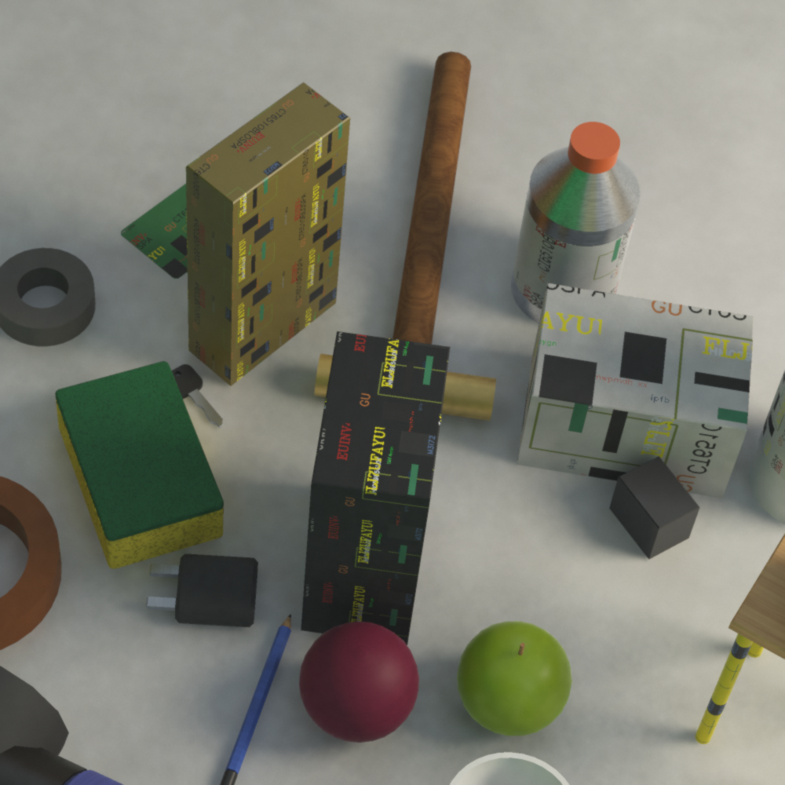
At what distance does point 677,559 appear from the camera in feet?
4.26

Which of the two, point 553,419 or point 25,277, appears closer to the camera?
point 553,419

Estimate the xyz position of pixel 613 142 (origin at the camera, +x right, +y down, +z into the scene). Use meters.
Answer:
(0.132, -0.149, 1.291)

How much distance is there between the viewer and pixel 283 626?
1246mm

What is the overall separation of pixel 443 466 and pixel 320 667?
0.20 m

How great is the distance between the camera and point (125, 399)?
1290mm

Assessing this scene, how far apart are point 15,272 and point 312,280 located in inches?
7.46

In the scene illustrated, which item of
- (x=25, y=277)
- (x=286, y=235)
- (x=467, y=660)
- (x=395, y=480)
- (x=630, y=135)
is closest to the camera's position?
(x=395, y=480)

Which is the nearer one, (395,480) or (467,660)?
(395,480)

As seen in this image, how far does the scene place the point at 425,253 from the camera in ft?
4.55

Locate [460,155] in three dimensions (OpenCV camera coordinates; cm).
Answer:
(4.6, -16.1, 146.9)

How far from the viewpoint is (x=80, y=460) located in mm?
1264

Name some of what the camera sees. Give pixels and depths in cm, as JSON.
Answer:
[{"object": "box", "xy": [373, 482], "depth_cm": 112.3}, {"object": "bottle", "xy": [575, 219], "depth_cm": 130.5}]

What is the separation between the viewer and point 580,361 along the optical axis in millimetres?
1283

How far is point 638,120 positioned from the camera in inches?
58.99

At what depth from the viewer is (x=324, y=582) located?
120.3 centimetres

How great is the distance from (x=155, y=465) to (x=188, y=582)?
2.88 inches

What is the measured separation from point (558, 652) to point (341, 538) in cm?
14.1
